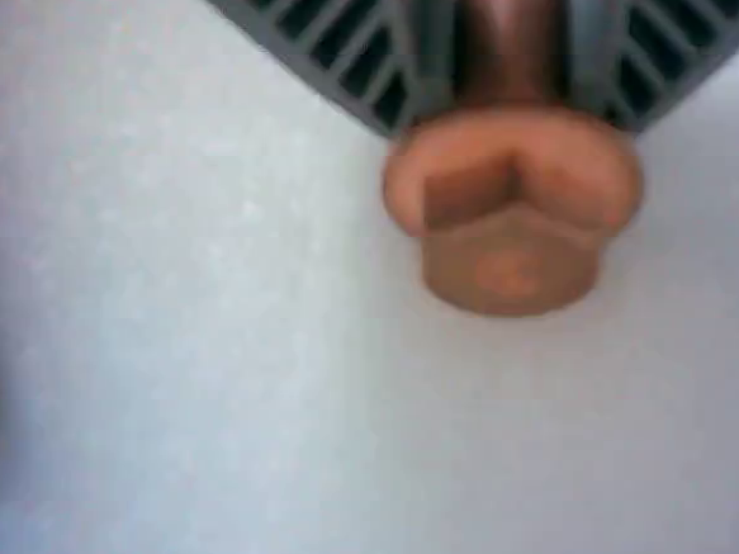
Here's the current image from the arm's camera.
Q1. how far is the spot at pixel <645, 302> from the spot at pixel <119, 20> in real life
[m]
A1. ~0.140 meters

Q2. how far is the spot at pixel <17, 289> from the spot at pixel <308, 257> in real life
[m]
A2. ~0.075 meters

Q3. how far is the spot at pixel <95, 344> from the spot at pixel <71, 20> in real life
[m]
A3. ~0.079 meters

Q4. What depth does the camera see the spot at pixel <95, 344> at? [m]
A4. That's 0.152 meters.

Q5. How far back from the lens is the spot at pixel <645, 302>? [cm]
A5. Around 14.7 centimeters.

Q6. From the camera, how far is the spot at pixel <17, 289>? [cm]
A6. Close to 14.5 centimeters.

